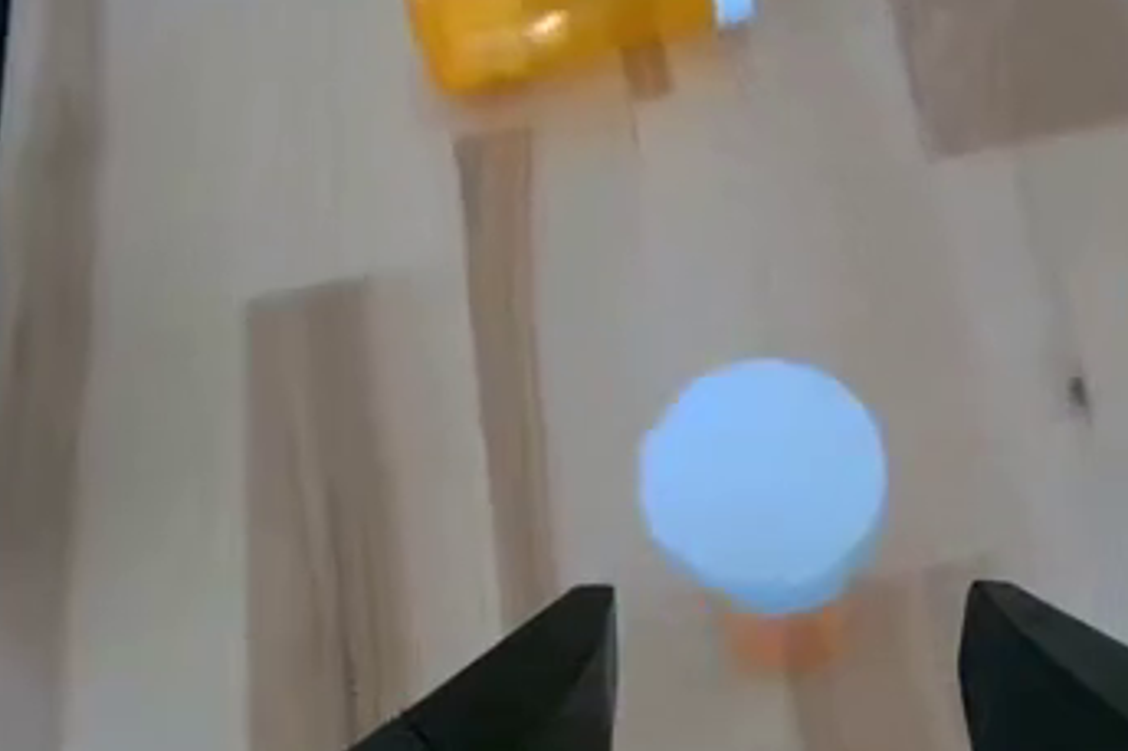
1. Which image half, right or left, should the arm drop a lid in so it shares a side with the white cap at (762, 477)?
(a) left (b) right
b
2. Is the white cap at (762, 477) neither left of the centre nor in the exact middle of the photo?
(a) yes (b) no
a
